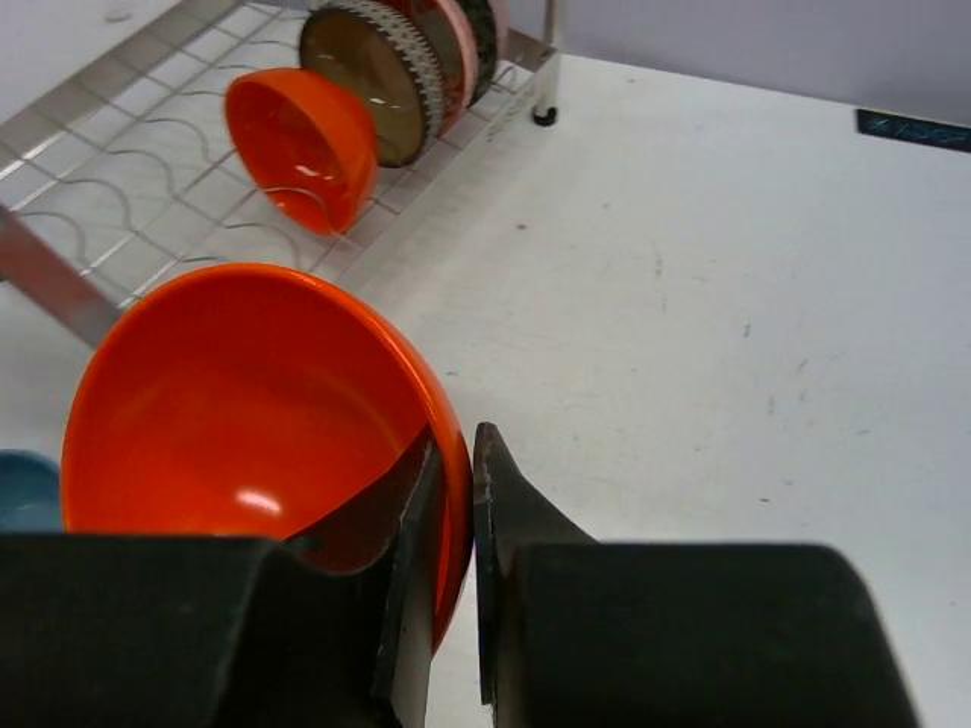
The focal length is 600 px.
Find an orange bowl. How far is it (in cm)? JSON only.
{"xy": [301, 132], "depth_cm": 40.6}
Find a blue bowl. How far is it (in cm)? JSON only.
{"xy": [28, 476], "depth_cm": 35.7}
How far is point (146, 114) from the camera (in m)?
0.46
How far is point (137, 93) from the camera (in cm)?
47.0
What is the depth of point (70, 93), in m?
0.44
